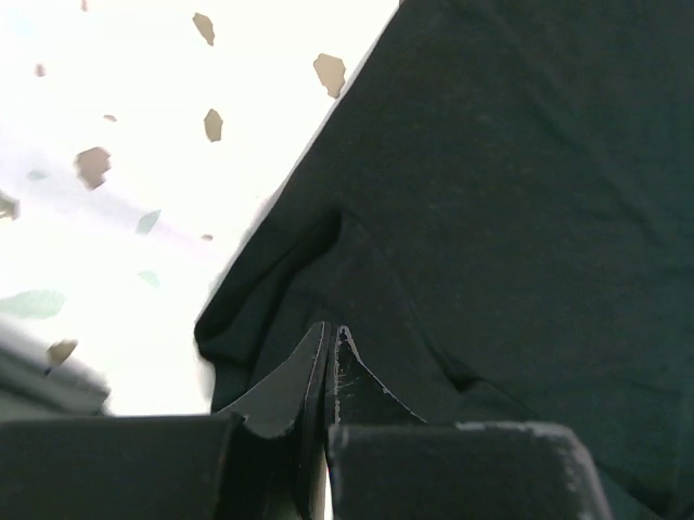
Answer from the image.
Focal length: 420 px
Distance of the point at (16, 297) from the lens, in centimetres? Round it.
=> Estimated at 17 cm.
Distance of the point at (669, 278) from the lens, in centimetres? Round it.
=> Estimated at 32 cm.
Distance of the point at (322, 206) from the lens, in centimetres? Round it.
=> Estimated at 21 cm.
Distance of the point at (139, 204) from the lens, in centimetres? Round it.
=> Estimated at 18 cm.
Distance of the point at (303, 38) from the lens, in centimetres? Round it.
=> Estimated at 19 cm.
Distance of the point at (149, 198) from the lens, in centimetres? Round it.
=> Estimated at 18 cm.
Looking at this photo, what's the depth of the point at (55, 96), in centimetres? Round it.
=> Somewhere near 16 cm.
